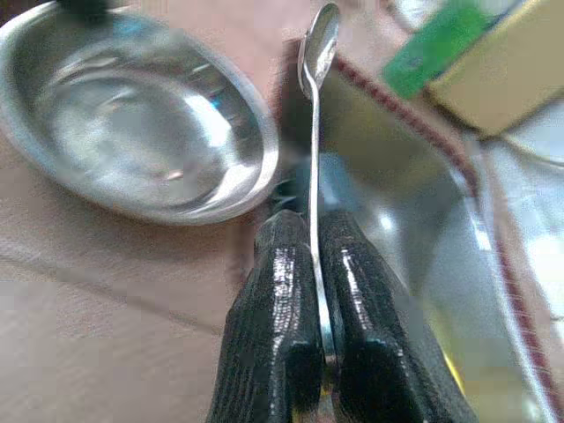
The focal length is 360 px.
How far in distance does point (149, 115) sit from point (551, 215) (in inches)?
19.97

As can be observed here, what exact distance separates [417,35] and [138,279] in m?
0.456

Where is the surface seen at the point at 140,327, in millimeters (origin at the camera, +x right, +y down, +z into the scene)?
(-61, 52, 153)

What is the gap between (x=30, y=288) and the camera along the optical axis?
0.137 meters

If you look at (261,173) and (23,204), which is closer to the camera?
(23,204)

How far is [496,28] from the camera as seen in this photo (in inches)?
16.01

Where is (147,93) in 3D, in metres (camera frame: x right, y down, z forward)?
(-0.083, -0.070, 0.217)

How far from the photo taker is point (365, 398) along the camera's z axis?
0.192ft

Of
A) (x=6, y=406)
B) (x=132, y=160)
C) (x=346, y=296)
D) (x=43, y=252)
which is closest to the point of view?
(x=346, y=296)

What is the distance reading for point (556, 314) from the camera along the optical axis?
1.332 ft

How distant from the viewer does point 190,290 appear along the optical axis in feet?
0.570

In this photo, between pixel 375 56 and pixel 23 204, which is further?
pixel 375 56

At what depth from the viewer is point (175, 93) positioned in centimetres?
22.9

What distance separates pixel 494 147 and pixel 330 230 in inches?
23.20

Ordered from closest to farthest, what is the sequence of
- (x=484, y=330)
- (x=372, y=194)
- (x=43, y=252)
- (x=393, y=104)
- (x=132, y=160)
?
(x=43, y=252)
(x=132, y=160)
(x=484, y=330)
(x=393, y=104)
(x=372, y=194)

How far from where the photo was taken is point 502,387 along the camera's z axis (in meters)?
0.330

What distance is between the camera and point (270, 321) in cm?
6.0

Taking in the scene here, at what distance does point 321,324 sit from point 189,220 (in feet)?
0.367

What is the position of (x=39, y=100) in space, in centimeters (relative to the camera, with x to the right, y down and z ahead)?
(-11.9, -5.3, 17.3)

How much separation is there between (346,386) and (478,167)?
513 mm

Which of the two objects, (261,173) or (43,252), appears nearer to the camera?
(43,252)

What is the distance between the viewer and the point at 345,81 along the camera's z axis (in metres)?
0.440

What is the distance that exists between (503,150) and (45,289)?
63.2cm
